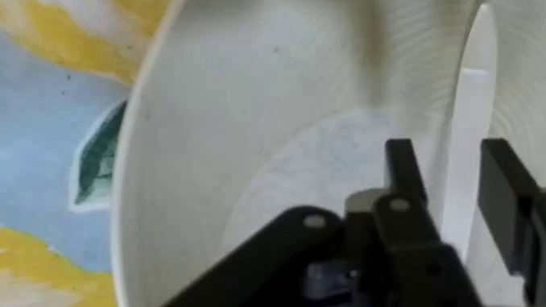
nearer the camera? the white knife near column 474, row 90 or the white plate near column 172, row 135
white plate

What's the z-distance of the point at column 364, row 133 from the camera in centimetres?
18.3

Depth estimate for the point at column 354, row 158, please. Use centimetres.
18.3

